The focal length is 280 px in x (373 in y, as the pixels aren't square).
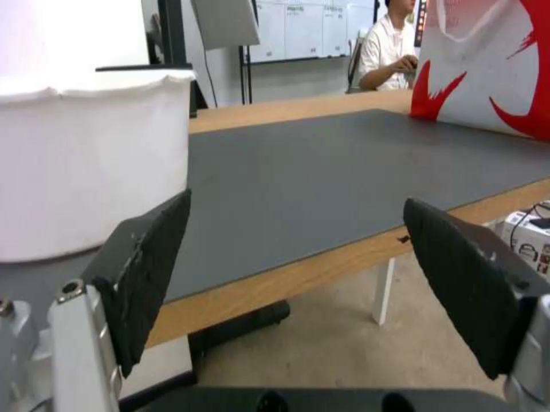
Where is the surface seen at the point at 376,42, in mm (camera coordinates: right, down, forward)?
(780, -951, 2118)

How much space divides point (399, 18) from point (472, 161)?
213.9cm

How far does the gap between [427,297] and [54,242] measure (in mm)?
1579

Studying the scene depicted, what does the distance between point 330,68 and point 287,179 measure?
10.820 ft

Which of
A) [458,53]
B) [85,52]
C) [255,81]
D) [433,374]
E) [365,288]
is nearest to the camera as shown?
[458,53]

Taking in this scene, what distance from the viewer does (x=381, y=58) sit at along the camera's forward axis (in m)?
2.127

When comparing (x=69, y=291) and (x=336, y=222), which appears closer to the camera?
(x=69, y=291)

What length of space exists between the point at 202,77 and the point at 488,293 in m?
2.953

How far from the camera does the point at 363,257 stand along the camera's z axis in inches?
10.52

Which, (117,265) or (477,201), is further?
(477,201)

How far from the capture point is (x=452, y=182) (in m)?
0.339

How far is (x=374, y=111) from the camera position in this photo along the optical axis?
682 millimetres

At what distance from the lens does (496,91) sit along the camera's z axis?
448 millimetres

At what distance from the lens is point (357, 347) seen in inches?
47.53

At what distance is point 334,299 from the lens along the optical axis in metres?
1.419

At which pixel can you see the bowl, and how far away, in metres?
[86, 166], 0.213 metres

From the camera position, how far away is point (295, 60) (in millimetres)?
3014

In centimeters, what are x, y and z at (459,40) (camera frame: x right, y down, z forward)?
(31.1, -21.2, 46.4)
